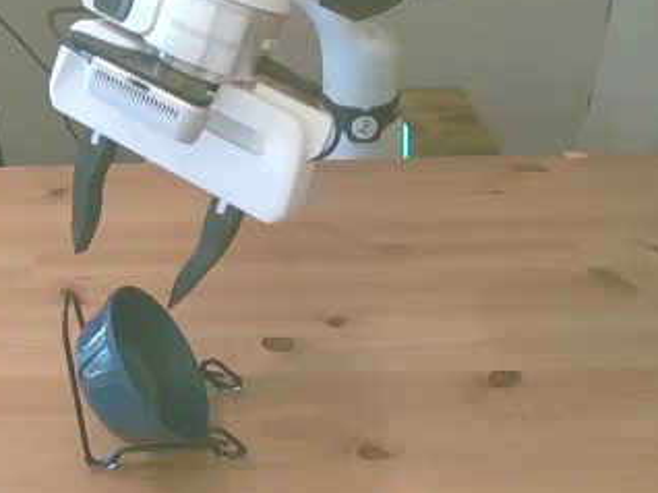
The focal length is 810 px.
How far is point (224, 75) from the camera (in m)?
0.512
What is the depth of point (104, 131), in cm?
58.4
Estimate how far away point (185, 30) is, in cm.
49.9
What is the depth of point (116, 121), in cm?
56.5
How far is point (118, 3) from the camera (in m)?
0.529
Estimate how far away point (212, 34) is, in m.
0.497
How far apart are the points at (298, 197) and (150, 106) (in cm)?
11.9
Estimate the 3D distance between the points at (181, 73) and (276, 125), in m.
0.070
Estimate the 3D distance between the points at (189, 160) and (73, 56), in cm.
11.3
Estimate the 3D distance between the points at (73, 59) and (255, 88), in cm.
13.5
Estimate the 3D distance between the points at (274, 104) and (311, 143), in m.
0.035
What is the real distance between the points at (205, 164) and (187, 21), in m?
0.096
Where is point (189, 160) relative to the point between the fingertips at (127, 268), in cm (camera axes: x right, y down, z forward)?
5.1, -7.6, -6.4
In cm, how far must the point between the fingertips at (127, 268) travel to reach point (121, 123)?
11.3
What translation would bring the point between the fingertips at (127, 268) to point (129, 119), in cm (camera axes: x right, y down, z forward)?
0.8, -10.6, -5.0
